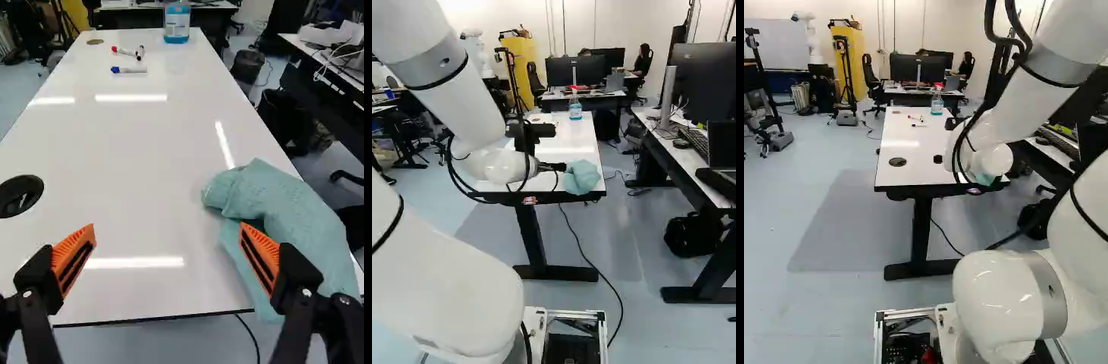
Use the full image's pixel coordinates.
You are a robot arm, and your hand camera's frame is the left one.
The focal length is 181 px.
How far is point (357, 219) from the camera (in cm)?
89.4
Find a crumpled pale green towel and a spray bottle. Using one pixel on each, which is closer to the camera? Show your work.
Crumpled pale green towel: at (287, 217), depth ≈ 22.0 cm
Spray bottle: at (177, 23), depth ≈ 71.5 cm
Depths: 22.0 < 71.5
Answer: crumpled pale green towel
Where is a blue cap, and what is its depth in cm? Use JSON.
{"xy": [115, 69], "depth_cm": 59.6}
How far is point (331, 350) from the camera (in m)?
0.09
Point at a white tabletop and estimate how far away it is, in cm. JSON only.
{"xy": [127, 151], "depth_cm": 36.9}
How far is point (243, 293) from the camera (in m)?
0.21
